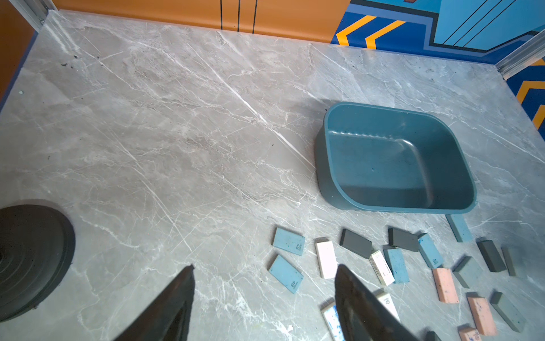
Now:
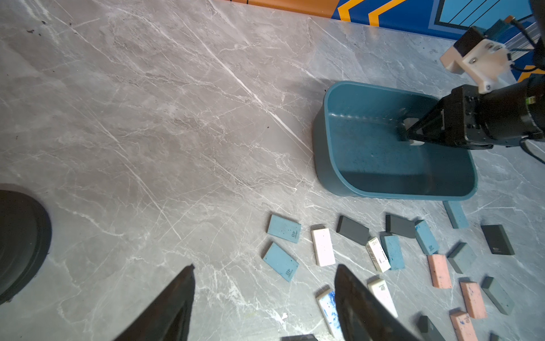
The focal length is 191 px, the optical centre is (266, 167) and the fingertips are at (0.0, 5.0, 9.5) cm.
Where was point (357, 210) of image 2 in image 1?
[359, 223]
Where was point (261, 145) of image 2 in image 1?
[266, 162]
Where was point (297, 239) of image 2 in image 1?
[301, 251]
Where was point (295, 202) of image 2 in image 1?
[299, 215]
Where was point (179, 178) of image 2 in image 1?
[191, 193]
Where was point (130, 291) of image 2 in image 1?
[143, 301]
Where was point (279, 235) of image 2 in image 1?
[284, 247]
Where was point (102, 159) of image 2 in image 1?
[121, 176]
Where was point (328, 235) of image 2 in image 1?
[332, 248]
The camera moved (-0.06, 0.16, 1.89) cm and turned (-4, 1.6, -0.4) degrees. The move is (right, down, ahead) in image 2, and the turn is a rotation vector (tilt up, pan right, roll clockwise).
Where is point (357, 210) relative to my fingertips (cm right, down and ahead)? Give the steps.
Match in image 1: (359, 223)
Lens distortion: small
With the camera's turn undone = (359, 223) rotated by (4, -1.6, 0.4) degrees = (351, 209)
Shift in x = 351 - 357 = -6 px, too small to triangulate
Depth by eye ≈ 30.0 cm
Right of the camera ≈ 14.3 cm
Down from the camera ≈ 6.3 cm
Offset = (right, down, depth) - fingertips = (14.3, 6.3, 30.0) - (0.0, 5.0, 9.5) = (14.3, 1.3, 20.5) cm
Between the fingers? no
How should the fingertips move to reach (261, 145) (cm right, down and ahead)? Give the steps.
Match in image 1: (266, 162)
Lens distortion: small
With the camera's turn undone = (266, 162) rotated by (4, -1.6, 0.4) degrees = (261, 149)
Shift in y = 149 - 145 = 4 px, too small to triangulate
Depth by eye ≈ 29.9 cm
Right of the camera ≈ -0.7 cm
Down from the camera ≈ -3.2 cm
Offset = (right, down, depth) - fingertips = (-0.7, -3.2, 29.9) - (0.0, 5.0, 9.5) = (-0.7, -8.2, 20.4) cm
Between the fingers? no
